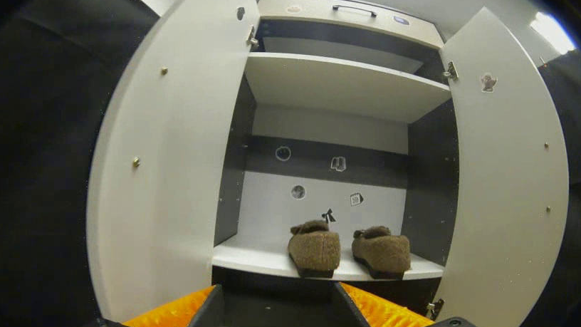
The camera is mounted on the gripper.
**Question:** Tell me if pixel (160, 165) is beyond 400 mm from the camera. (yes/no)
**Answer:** No

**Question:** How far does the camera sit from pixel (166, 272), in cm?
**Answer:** 20.7

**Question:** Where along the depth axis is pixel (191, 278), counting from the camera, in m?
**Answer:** 0.271

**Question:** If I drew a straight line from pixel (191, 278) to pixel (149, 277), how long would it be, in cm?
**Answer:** 11.8

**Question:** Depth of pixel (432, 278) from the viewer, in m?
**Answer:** 0.374

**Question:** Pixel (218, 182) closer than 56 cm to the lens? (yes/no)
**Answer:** Yes

